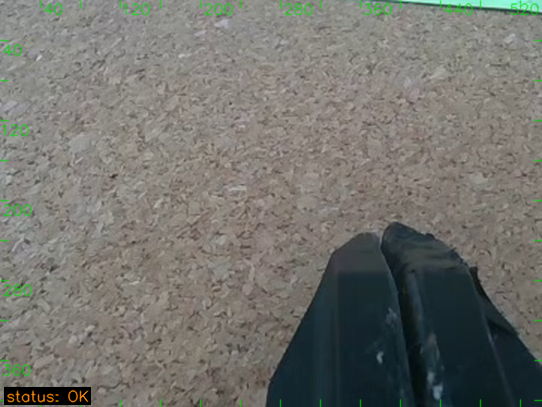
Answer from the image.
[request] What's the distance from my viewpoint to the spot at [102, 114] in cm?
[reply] 14.4 cm
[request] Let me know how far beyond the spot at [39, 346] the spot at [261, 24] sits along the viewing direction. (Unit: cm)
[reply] 5.6 cm
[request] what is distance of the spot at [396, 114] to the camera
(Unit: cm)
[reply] 13.4 cm
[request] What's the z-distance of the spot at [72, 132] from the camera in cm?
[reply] 14.1 cm
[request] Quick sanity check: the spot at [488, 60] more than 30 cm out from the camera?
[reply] no
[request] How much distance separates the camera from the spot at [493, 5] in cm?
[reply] 15.9 cm
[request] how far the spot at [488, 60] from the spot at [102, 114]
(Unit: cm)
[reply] 9.5 cm
